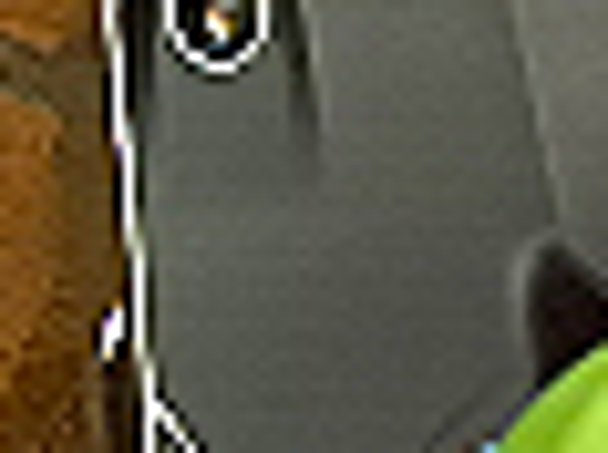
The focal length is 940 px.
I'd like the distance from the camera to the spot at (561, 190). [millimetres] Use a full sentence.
The estimated depth of the spot at (561, 190) from the camera is 526 mm.
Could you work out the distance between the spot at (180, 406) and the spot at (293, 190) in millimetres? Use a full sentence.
The actual distance between the spot at (180, 406) and the spot at (293, 190) is close to 122 mm.
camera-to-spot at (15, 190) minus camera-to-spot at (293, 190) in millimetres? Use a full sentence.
Compared with the spot at (293, 190), the spot at (15, 190) is farther from the lens by 251 mm.
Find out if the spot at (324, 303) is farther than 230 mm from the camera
Yes
